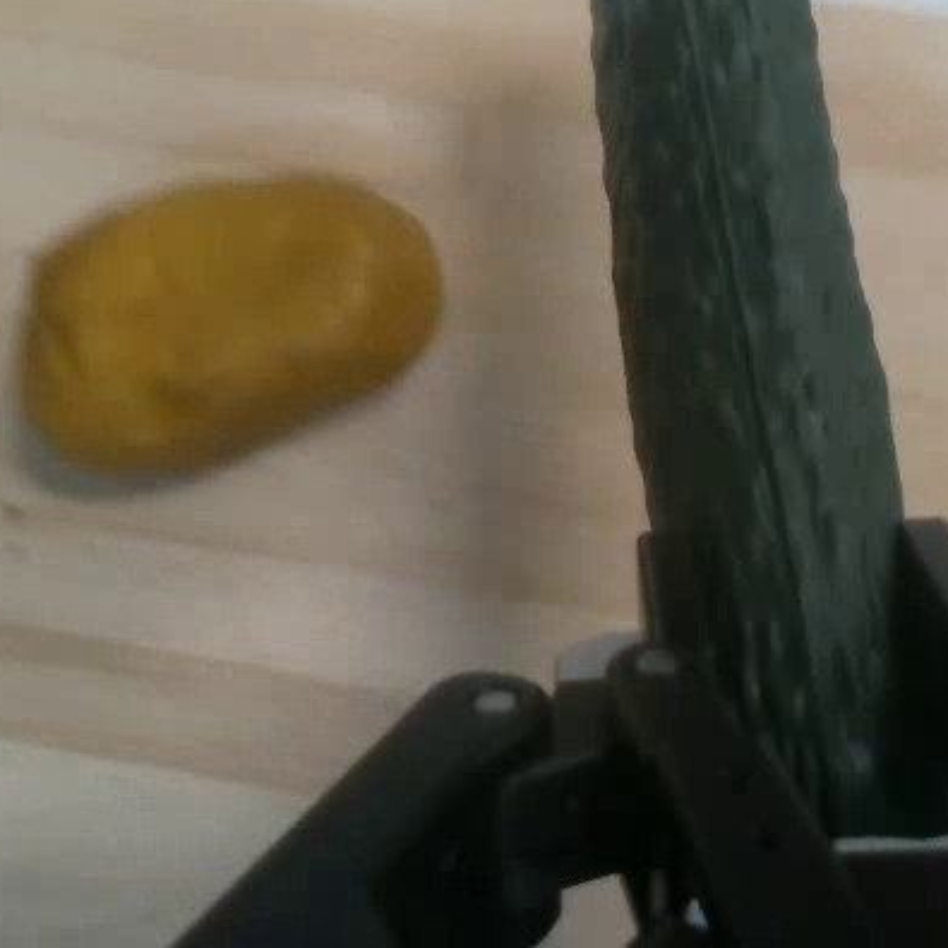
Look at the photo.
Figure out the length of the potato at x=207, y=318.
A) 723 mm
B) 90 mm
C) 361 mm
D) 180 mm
B)
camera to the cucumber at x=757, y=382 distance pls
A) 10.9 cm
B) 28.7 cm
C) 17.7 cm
C)
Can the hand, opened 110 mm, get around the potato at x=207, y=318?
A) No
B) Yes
B)
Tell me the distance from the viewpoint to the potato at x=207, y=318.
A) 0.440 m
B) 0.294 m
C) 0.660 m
B)
